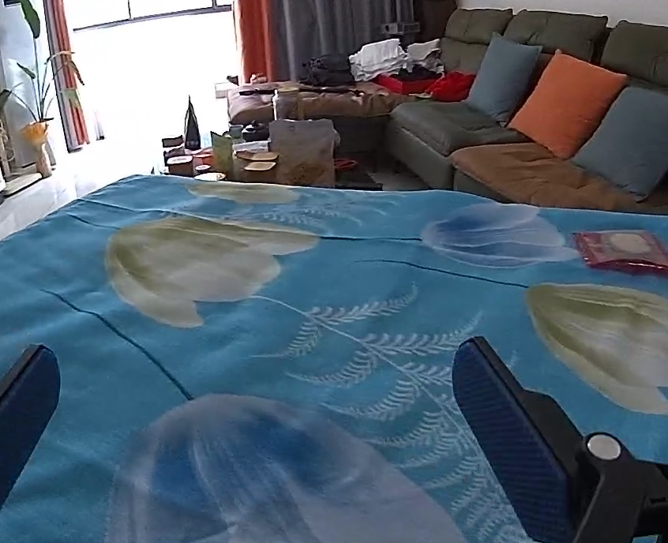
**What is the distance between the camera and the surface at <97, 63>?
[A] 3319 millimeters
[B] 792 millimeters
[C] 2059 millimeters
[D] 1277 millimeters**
[A]

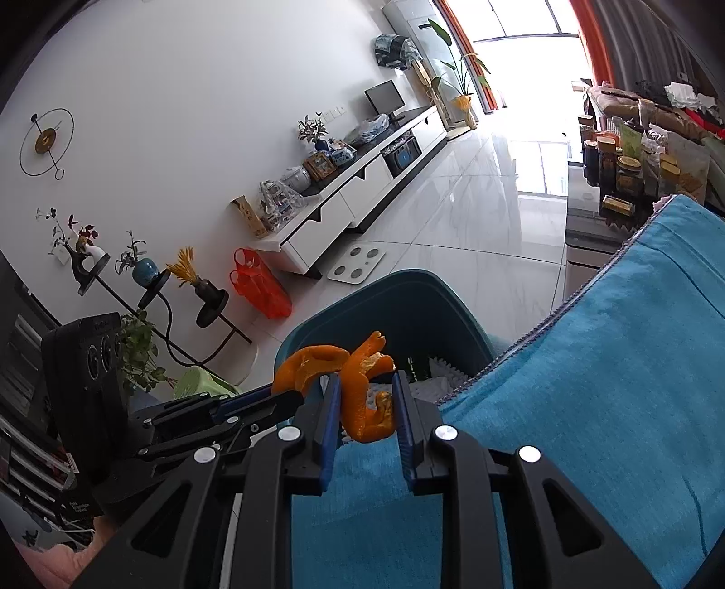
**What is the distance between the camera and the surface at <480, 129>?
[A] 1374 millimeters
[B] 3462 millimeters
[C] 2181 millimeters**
[C]

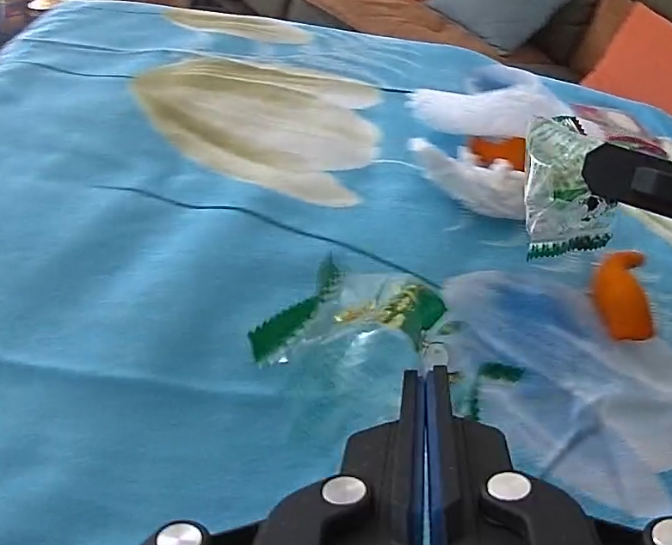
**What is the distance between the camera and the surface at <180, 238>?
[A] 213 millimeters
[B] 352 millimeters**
[A]

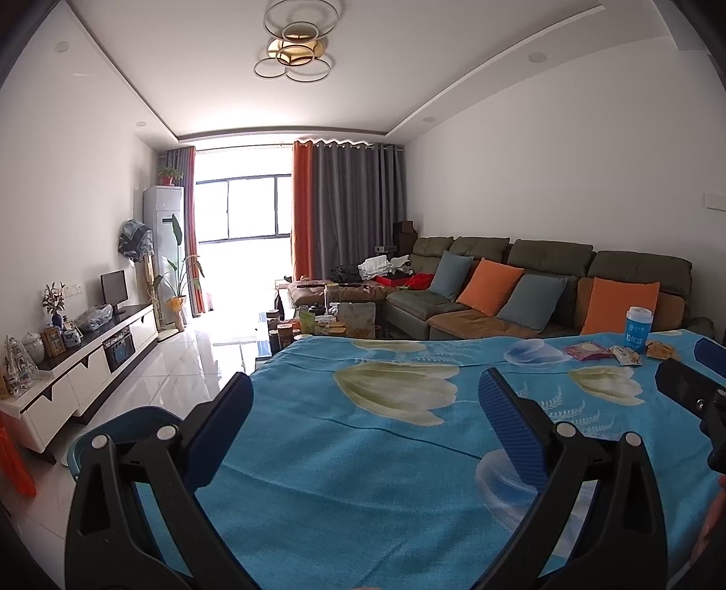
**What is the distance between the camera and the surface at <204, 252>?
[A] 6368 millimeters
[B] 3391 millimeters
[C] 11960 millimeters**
[B]

